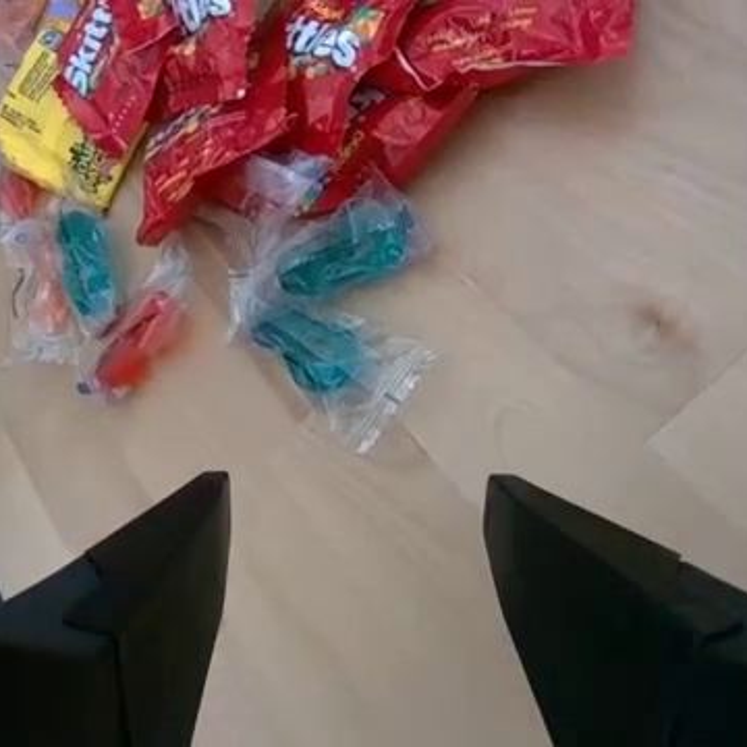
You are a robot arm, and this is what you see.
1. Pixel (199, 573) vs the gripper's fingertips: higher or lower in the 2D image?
lower
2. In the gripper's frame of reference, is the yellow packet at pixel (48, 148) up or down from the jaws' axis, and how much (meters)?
up: 0.048m
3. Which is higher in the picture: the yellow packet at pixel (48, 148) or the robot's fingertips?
the yellow packet at pixel (48, 148)
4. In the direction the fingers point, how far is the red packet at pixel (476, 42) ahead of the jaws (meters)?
around 0.126m
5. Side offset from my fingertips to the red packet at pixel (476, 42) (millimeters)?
right: 43mm
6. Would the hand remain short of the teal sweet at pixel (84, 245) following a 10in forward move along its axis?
no
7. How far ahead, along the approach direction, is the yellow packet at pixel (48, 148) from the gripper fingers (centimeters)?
around 21.9cm
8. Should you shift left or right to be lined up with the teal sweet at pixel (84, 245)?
left
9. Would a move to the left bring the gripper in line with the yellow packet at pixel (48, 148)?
yes
